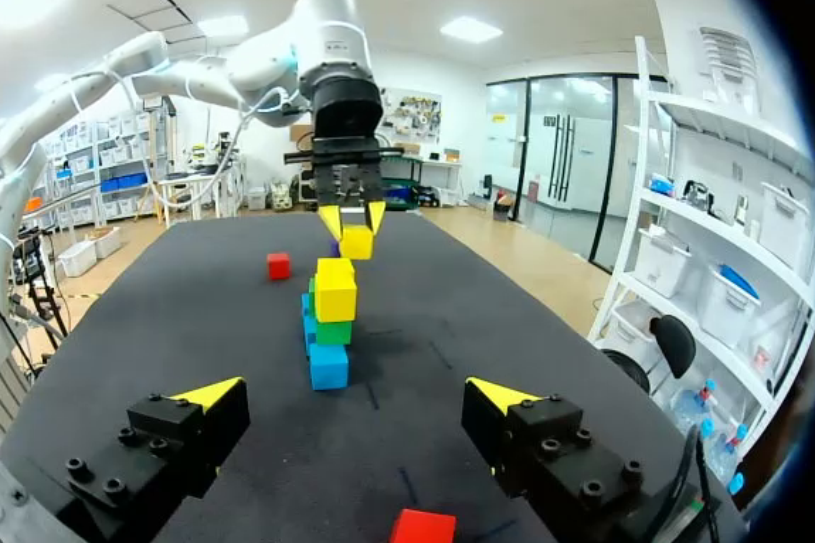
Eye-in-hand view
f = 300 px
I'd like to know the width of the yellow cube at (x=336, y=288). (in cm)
3.1 cm.
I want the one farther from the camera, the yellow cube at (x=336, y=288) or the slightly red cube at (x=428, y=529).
The yellow cube.
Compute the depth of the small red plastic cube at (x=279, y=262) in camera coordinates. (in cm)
42.1 cm.
